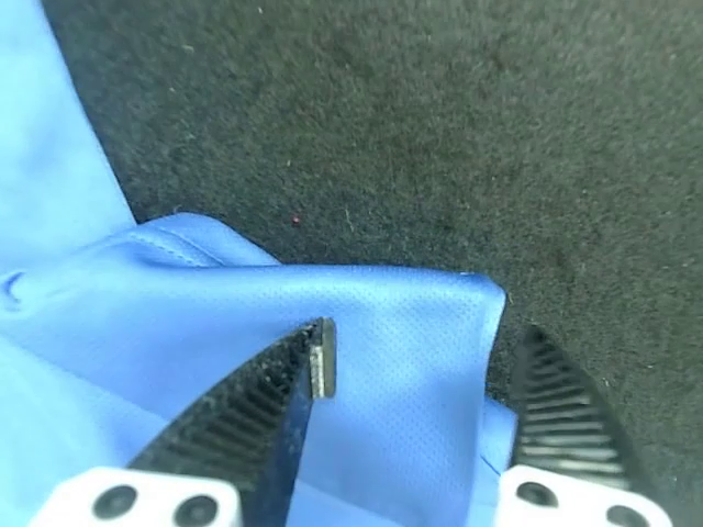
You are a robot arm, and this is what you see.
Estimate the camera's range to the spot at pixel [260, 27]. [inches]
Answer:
Roughly 5.1 inches.
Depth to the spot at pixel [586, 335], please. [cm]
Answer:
That's 15.4 centimetres.
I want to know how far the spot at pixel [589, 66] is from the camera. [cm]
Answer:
Its depth is about 13.0 centimetres.
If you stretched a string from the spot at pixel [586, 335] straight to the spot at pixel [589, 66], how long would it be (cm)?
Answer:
~7.8 centimetres
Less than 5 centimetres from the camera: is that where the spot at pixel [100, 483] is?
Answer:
no
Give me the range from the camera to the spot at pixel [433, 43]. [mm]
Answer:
Approximately 130 millimetres.
